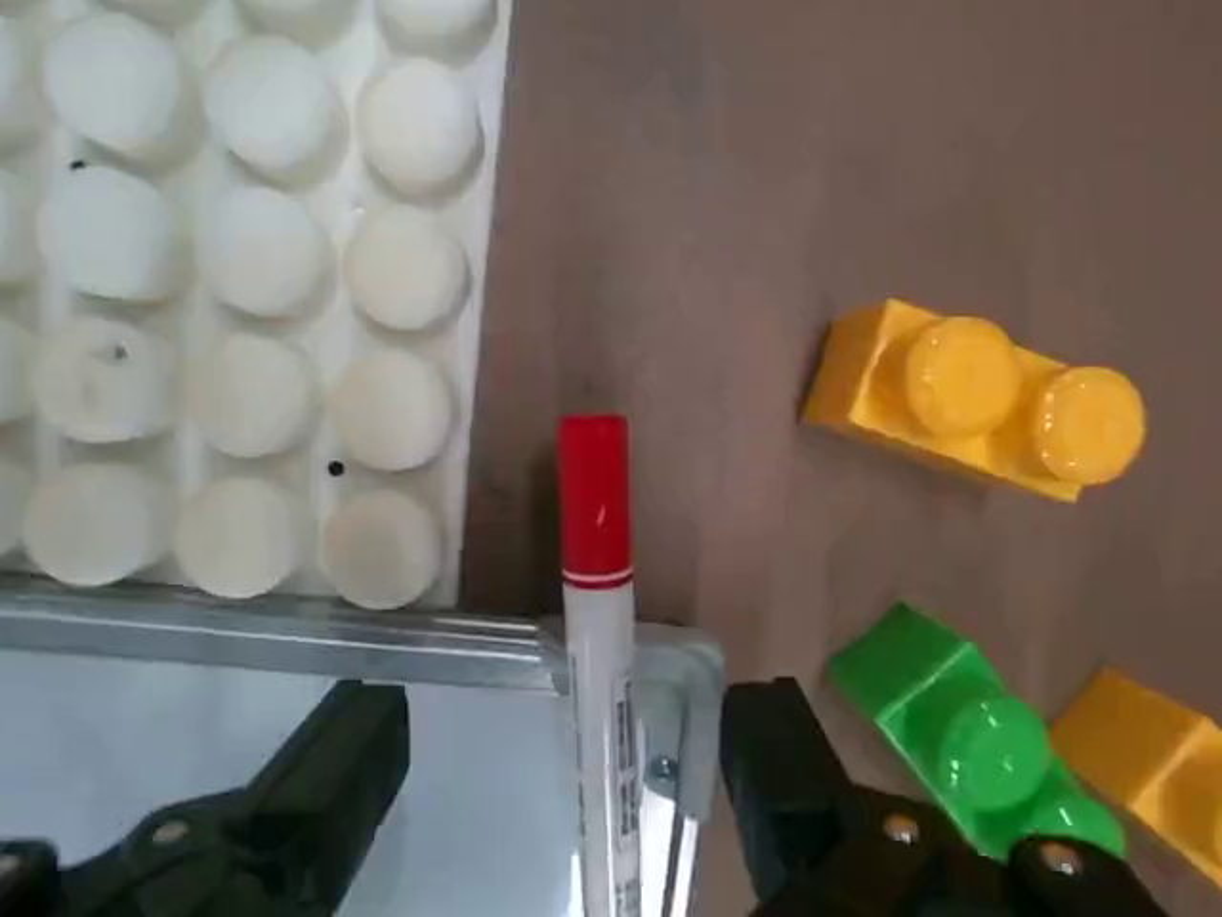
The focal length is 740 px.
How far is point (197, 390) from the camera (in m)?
0.16
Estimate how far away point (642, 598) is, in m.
0.21
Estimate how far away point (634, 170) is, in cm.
19.9
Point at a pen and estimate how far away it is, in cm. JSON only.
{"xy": [592, 572], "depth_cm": 15.4}
